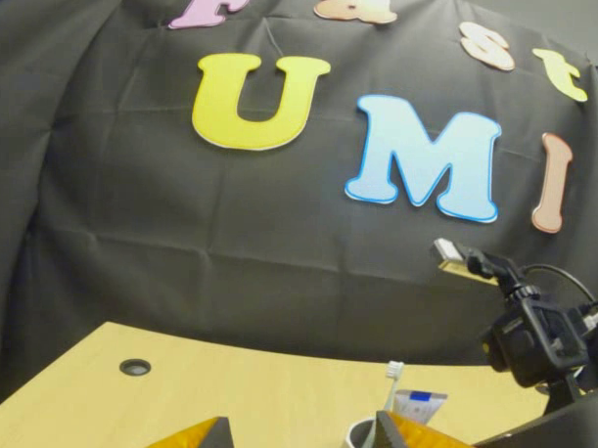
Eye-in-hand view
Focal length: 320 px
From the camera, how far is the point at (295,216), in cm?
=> 78 cm
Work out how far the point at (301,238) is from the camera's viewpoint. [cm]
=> 78 cm
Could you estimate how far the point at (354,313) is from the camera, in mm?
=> 760 mm
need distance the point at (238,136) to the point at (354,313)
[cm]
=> 61 cm
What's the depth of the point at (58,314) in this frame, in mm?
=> 730 mm
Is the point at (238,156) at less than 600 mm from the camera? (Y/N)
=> N
